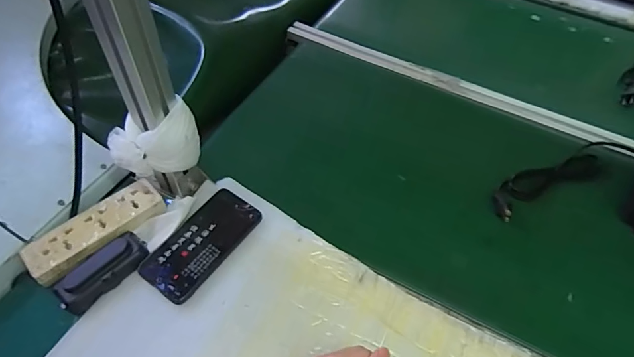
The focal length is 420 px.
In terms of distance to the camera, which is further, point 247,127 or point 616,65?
point 616,65

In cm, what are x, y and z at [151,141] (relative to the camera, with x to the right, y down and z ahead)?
(-19.0, -4.3, 48.0)

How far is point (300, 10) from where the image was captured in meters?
0.96

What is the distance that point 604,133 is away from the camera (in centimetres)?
70.8

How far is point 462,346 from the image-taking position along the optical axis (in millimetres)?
484

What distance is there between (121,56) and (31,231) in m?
0.27

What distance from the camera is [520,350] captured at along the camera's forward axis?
482mm

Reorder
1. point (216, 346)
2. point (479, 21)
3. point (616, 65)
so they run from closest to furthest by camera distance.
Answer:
point (216, 346), point (616, 65), point (479, 21)

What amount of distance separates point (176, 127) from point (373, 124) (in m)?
0.42

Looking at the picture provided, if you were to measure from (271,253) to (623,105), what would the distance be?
0.72 metres

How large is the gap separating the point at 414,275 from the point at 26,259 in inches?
19.25

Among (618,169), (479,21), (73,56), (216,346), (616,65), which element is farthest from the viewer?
(479,21)

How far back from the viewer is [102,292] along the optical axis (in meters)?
0.49

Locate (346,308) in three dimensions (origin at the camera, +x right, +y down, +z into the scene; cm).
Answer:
(3.6, 15.6, 50.4)

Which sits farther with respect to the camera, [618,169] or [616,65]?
[616,65]

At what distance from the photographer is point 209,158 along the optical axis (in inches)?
27.45

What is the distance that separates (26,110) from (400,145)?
2.074 feet

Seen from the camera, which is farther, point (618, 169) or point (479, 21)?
point (479, 21)

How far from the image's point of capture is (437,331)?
0.49 meters

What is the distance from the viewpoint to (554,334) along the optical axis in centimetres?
51.5

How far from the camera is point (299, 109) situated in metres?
0.78

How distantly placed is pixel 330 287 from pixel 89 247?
0.30 meters

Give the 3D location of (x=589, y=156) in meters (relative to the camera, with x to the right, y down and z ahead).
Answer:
(0.443, -0.036, 0.682)
